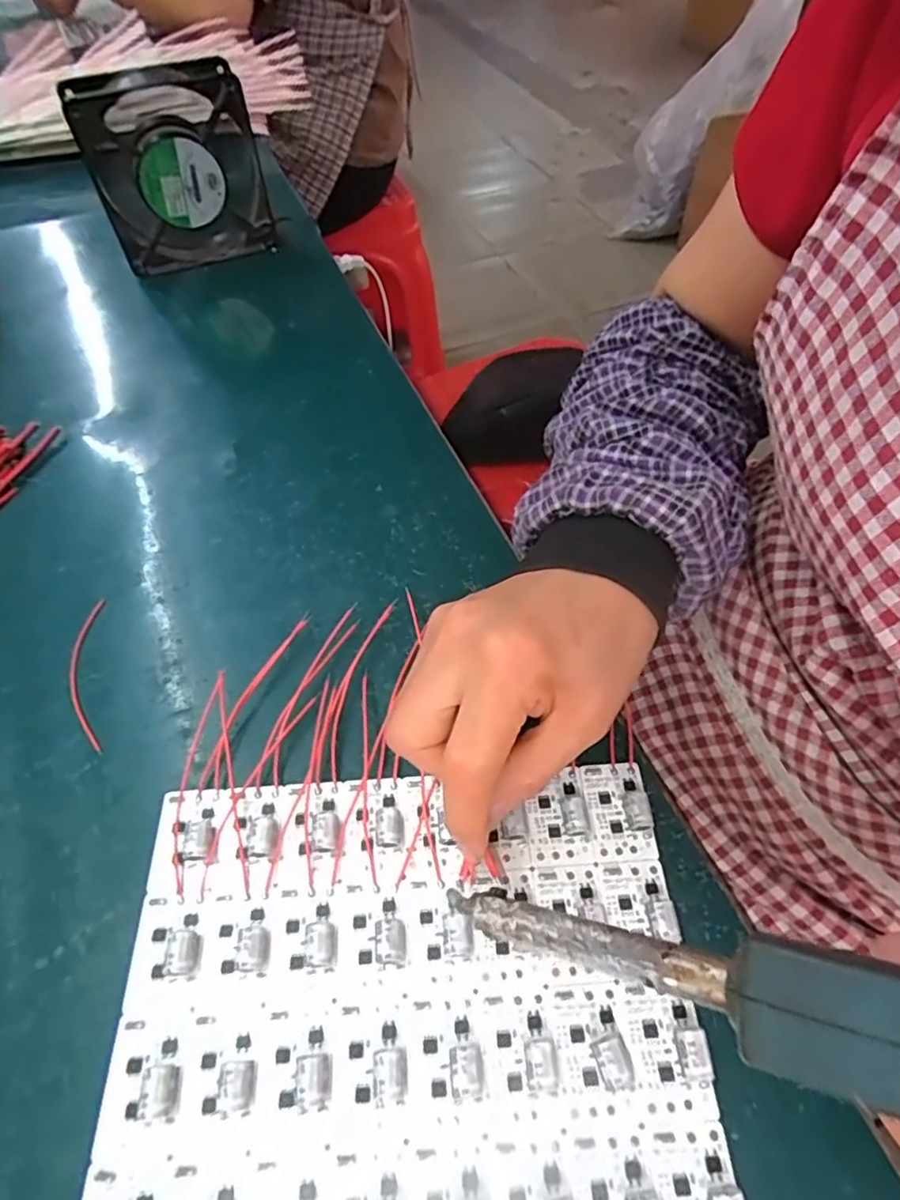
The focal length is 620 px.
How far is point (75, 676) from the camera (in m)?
0.30
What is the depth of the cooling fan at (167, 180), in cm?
46.6
